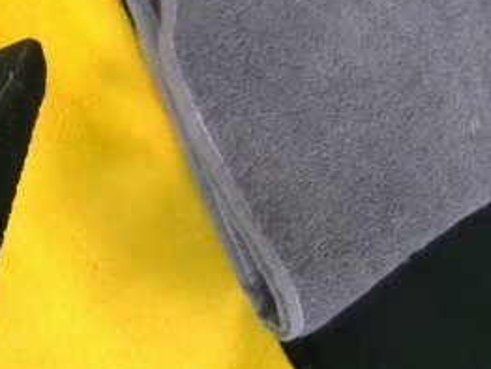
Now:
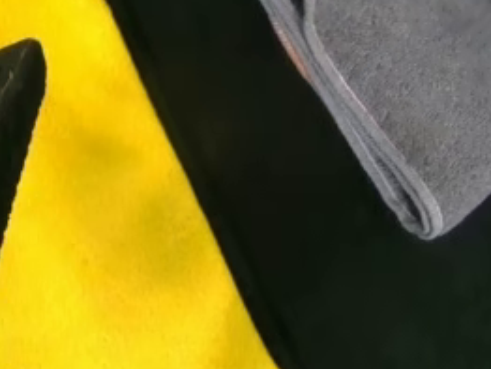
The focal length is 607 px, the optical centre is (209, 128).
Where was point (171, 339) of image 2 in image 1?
[186, 348]
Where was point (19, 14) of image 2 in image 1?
out of view
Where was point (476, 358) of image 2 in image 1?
out of view
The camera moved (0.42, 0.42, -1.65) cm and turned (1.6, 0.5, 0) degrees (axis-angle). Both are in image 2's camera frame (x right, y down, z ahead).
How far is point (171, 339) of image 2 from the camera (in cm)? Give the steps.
Match in image 1: (186, 348)
Lens distortion: small
Without the rotation = (186, 348) rotated by (-1.6, -0.5, 0) degrees = (180, 367)
Disparity in y = 367 - 339 = 28 px
Pixels from centre = 367 - 128 = 239 px
Depth = (focal length · move down - pixels from centre · move ahead) / disparity = (607 · 0.42 - 239 · (-1.65)) / 28 = (254.94 - (-394.35)) / 28 = 649.29 / 28 = 23.2 cm
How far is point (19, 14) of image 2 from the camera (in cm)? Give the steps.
Match in image 1: out of view, so can't triangulate
Depth ≈ 21.6 cm
